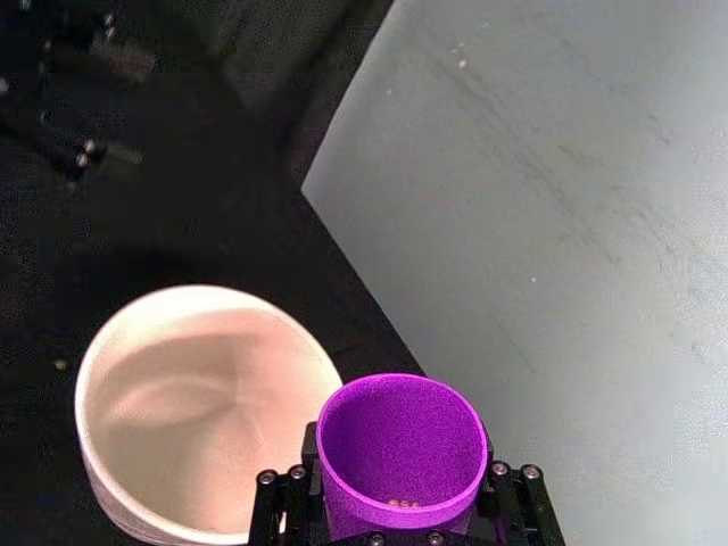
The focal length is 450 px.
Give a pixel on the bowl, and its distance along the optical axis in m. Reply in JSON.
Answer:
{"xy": [195, 403], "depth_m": 0.272}

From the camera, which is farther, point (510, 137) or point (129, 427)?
point (510, 137)

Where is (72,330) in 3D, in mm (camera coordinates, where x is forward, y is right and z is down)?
(271, -178, 35)

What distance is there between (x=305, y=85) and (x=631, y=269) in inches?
22.99

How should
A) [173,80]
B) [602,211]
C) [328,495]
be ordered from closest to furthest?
1. [328,495]
2. [173,80]
3. [602,211]

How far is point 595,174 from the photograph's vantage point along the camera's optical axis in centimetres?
59.3

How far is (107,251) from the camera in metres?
0.327

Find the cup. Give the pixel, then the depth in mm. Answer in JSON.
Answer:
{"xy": [400, 454], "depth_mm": 167}

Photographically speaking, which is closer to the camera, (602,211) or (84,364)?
(84,364)

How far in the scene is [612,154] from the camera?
22.76 inches

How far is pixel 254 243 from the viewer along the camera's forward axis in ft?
1.381

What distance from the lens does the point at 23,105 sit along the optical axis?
219 mm

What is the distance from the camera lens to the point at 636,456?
590 millimetres

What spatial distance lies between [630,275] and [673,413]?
0.180 metres

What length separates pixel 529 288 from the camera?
661 millimetres

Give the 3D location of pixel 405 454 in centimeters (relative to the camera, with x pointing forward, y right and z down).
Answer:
(16.6, 1.6, 6.7)

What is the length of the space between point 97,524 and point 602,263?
603 mm

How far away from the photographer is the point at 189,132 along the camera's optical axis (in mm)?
486

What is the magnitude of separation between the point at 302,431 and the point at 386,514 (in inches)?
6.04
